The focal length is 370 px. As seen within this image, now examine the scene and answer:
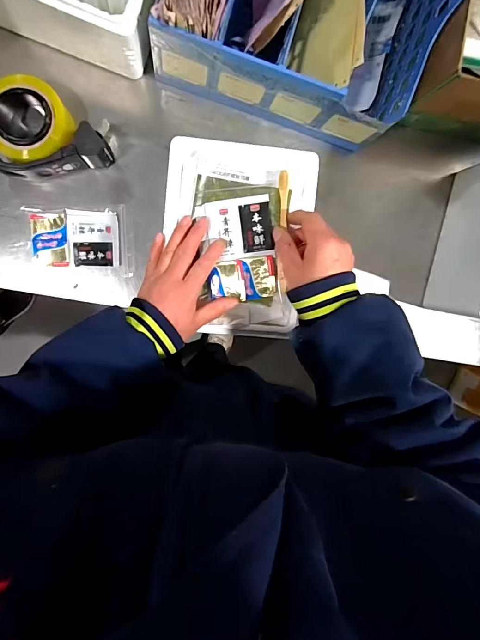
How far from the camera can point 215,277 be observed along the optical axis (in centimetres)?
43.2

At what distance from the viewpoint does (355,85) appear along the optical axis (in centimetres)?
52.8

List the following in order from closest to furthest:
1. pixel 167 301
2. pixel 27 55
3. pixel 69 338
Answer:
pixel 69 338 < pixel 167 301 < pixel 27 55

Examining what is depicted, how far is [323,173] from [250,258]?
0.229 m

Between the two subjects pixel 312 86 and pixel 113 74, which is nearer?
pixel 312 86

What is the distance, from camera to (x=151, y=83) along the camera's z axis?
20.39 inches

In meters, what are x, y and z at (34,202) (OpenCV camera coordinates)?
(-0.309, -0.177, 0.510)

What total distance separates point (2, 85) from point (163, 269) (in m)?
0.333

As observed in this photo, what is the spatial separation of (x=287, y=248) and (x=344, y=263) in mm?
61

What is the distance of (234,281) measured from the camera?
0.428m

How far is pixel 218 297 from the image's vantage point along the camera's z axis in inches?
16.67

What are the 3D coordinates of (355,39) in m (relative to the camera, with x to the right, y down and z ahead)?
(0.129, -0.320, 0.407)

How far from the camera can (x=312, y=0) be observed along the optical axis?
449 millimetres

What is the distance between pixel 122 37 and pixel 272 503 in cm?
49.7

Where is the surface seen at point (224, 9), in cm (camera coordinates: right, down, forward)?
(-1.8, -35.0, 38.6)

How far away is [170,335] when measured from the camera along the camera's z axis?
399mm

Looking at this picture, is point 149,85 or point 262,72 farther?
point 149,85

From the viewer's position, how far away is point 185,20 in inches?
14.70

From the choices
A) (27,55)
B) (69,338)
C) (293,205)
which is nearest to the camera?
(69,338)

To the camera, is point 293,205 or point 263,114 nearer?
point 293,205

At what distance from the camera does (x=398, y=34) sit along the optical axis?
507 mm

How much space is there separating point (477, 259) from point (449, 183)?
5.76 inches

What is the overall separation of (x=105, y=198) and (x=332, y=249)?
0.345 metres
